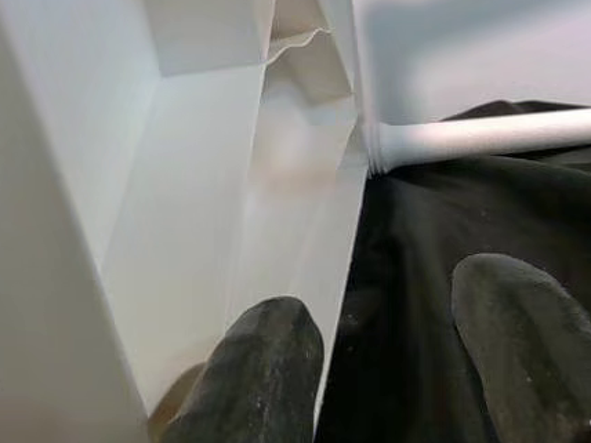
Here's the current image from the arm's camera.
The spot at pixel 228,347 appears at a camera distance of 7.6 centimeters.
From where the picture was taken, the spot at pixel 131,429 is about 8.6 centimeters away.
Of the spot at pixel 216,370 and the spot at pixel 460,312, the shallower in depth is the spot at pixel 216,370.
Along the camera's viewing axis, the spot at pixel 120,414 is 8.6 centimeters out.
